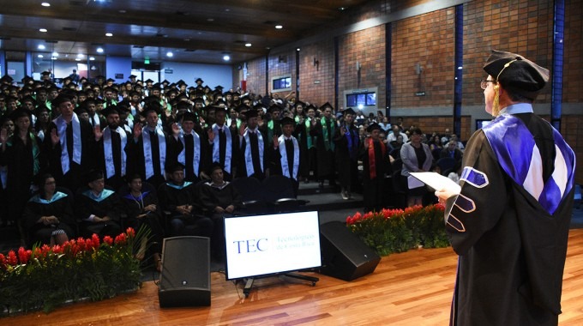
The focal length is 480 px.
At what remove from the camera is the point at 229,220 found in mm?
3984

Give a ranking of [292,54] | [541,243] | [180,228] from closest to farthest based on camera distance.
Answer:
[541,243]
[180,228]
[292,54]

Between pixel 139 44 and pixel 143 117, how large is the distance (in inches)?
526

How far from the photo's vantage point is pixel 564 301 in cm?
383

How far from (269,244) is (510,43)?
8.57 m

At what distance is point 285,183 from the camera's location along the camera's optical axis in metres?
6.44

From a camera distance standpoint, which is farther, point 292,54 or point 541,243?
point 292,54

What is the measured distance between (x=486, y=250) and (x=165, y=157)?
17.2 ft

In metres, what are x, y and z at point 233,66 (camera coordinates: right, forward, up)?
(-3.11, 25.94, 5.18)

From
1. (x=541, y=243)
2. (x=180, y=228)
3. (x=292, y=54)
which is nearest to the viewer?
(x=541, y=243)

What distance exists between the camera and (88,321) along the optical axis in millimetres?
3385

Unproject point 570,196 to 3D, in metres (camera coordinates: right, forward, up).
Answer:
(0.99, 1.71, -0.12)

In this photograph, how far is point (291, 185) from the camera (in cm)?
654

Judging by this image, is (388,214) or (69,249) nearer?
(69,249)

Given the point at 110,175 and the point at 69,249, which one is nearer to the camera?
the point at 69,249

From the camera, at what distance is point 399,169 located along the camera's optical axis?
26.3 ft

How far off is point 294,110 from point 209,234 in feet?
17.1

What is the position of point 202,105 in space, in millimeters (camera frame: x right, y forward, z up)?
(-1635, 8906, 1051)

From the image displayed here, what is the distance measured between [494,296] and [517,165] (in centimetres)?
46

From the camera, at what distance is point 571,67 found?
370 inches

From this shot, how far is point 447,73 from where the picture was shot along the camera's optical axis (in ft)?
39.1

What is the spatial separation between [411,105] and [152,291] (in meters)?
10.4

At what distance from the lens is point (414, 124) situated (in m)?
13.0
